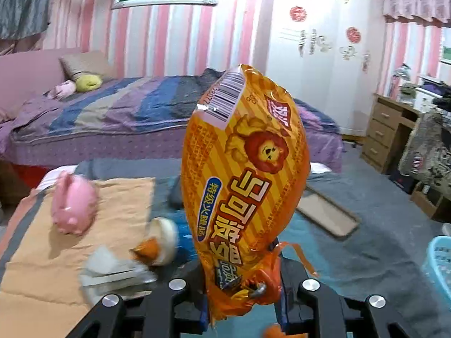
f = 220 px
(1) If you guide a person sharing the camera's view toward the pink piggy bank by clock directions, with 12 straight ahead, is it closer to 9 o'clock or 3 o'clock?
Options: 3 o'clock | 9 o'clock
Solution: 9 o'clock
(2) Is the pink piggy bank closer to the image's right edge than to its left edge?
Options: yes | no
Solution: no
